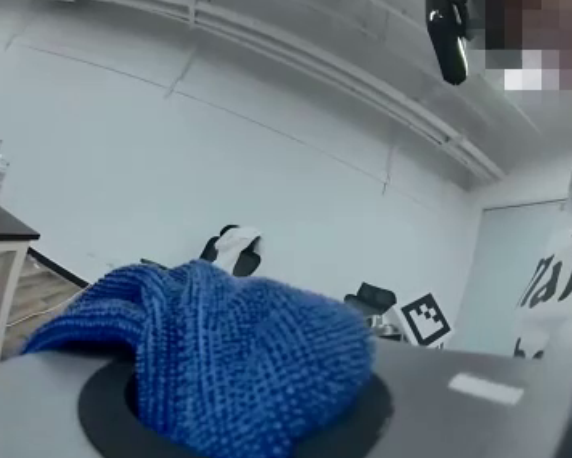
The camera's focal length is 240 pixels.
Of the two, the spot at pixel (431, 153) and the spot at pixel (179, 47), which is closest to the camera?
Answer: the spot at pixel (179, 47)
What's the camera depth reading for the spot at pixel (233, 49) (meters)?
Answer: 2.20 m
Estimate how far from the lens the spot at pixel (82, 275) is. Use meters.
Answer: 1.76 m
How much distance separates the camera from the spot at pixel (331, 69) (meters)?
Answer: 1.98 m
What's the distance to the spot at pixel (318, 73) from the camera position (meters)?
Answer: 2.05 m
